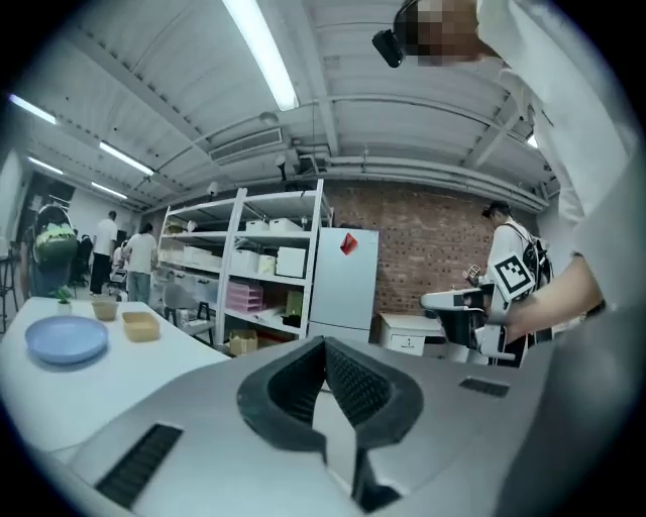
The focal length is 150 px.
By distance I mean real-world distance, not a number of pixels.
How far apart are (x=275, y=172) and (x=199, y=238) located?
1.545 meters

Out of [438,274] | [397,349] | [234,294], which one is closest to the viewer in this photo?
[397,349]

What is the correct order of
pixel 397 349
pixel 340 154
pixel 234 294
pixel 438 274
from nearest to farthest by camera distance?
pixel 397 349
pixel 234 294
pixel 438 274
pixel 340 154

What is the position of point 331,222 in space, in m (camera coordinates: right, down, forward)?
(0.143, -0.498, 1.969)

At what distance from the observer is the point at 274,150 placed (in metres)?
1.740

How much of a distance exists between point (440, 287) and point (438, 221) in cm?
88.1

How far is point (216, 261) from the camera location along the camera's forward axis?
176.3 centimetres

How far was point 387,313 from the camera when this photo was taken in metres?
1.722

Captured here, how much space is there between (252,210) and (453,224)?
2762 millimetres

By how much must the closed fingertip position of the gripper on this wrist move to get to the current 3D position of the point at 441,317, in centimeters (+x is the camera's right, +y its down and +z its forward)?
(19.5, 4.3, 9.7)

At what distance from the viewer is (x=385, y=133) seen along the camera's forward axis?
152.8 cm

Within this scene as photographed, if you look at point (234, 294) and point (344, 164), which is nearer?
point (234, 294)

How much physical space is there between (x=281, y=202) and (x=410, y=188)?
179.3 cm

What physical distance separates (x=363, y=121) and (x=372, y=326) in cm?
251.6

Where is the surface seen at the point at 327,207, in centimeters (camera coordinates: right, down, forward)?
(8.2, -64.0, 178.1)

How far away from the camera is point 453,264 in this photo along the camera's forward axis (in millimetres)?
1618

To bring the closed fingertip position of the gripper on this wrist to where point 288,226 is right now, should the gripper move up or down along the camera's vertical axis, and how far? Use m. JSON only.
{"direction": "up", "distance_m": 0.395}

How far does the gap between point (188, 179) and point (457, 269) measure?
5424 millimetres

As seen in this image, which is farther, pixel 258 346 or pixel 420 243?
pixel 420 243

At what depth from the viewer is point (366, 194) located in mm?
1999

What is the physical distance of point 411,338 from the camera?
44.51 inches

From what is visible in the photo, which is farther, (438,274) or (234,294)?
(438,274)

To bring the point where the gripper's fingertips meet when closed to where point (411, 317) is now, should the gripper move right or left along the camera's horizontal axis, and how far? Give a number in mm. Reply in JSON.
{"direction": "right", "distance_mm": 1040}

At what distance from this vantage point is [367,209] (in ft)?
6.445

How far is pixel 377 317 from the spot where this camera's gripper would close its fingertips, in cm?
188.5

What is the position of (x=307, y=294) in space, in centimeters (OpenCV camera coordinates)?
(-11.5, 29.2, 127.7)

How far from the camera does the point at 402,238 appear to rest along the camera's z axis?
5.954 ft
